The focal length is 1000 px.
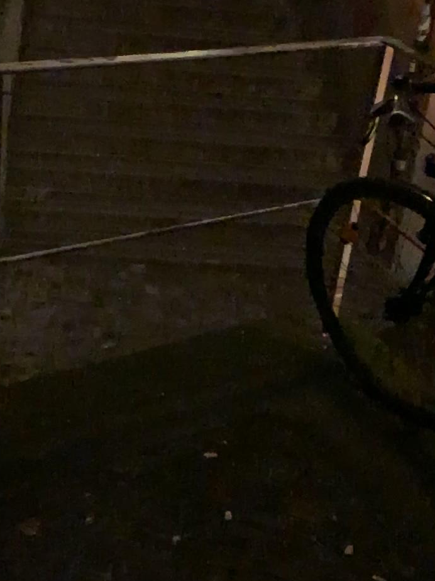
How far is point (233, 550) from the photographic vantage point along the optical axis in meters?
2.16

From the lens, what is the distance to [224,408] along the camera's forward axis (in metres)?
2.63

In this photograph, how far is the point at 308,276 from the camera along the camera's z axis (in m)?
2.73

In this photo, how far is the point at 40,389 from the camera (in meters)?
2.59

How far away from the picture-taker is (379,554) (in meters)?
2.21

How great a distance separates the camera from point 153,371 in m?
2.75
